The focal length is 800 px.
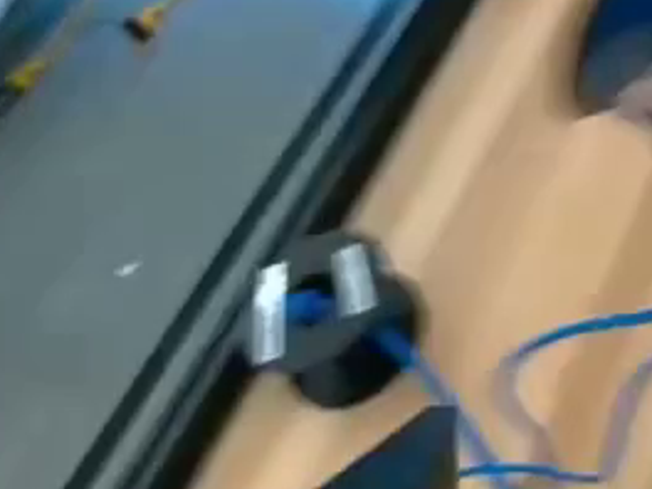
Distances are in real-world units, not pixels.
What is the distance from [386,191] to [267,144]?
159.2 centimetres

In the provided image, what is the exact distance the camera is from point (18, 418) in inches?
71.50

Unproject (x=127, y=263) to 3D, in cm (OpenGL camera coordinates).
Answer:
(-44.2, -4.7, -195.9)

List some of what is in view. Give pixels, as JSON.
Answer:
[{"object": "blue cord", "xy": [608, 322]}]

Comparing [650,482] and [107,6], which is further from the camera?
[107,6]

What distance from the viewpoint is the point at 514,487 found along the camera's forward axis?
26.6 centimetres

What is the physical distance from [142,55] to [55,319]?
0.964 metres

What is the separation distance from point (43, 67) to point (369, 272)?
280.3 centimetres

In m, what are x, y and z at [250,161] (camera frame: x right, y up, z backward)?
(-0.164, 0.189, -1.959)

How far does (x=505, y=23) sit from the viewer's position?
1.392ft

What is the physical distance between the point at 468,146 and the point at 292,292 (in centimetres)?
11.5

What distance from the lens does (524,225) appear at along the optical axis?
1.099 feet

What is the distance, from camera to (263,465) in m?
0.333

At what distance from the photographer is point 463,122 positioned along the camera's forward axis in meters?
0.395

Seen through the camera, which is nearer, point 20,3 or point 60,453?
point 60,453

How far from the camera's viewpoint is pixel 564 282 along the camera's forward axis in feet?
1.004

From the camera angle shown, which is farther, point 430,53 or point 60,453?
point 60,453

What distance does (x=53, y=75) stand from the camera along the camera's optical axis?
2.823 m
